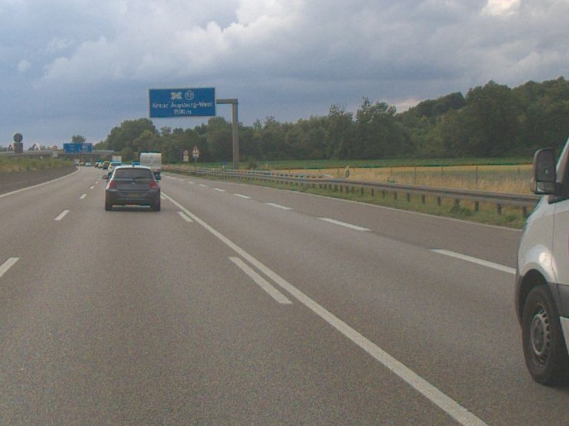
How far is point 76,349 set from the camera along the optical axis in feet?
30.1

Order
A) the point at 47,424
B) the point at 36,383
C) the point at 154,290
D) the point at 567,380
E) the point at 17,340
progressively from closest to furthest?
1. the point at 47,424
2. the point at 36,383
3. the point at 567,380
4. the point at 17,340
5. the point at 154,290

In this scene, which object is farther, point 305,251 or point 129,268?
point 305,251

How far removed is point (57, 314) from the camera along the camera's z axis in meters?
11.2

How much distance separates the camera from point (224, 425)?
262 inches

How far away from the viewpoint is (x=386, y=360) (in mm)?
9135

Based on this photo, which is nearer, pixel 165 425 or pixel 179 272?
pixel 165 425

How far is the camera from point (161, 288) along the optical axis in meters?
13.9

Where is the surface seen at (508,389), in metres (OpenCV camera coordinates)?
(1.52, 1.15, 8.09)

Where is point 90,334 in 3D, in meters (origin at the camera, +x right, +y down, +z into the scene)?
(-1.71, 1.03, 10.00)

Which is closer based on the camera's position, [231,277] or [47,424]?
[47,424]

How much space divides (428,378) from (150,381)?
6.58ft

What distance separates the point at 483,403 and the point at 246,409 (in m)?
1.57

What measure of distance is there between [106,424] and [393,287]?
26.9 ft

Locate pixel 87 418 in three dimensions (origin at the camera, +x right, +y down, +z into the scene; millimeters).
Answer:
(-1183, 1181, 6785)

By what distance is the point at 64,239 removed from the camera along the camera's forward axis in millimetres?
21976

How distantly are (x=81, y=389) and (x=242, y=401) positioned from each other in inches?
45.3

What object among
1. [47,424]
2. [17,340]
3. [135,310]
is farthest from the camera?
[135,310]

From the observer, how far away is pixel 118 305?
12.1 metres

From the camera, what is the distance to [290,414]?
7.03m

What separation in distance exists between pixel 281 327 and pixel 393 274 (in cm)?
558

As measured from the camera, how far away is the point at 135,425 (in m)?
6.57

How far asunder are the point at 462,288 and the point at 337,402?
7.15 metres
